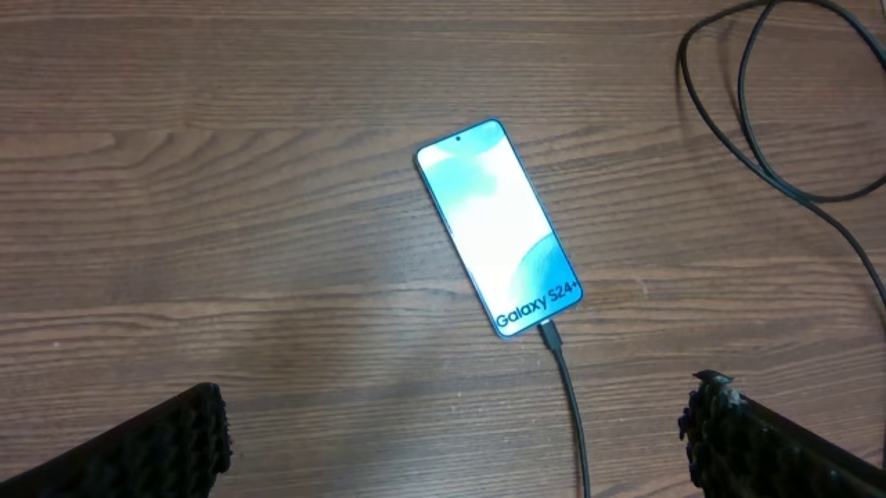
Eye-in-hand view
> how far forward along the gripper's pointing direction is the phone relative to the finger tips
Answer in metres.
Around 0.244m.
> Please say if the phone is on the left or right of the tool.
Right.
